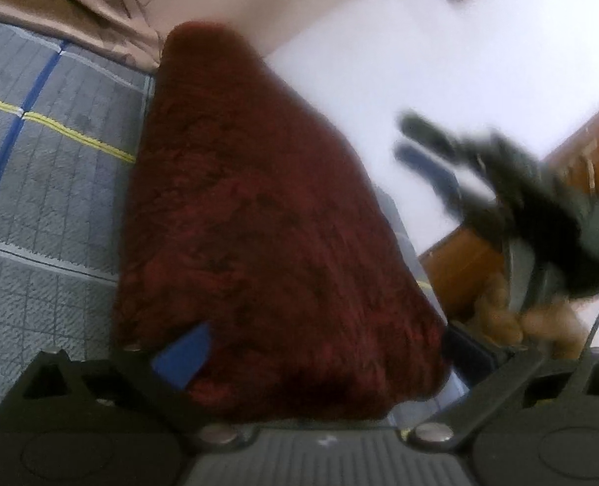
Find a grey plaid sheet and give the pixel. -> 24,185
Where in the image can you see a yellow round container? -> I don't see any yellow round container in this image.
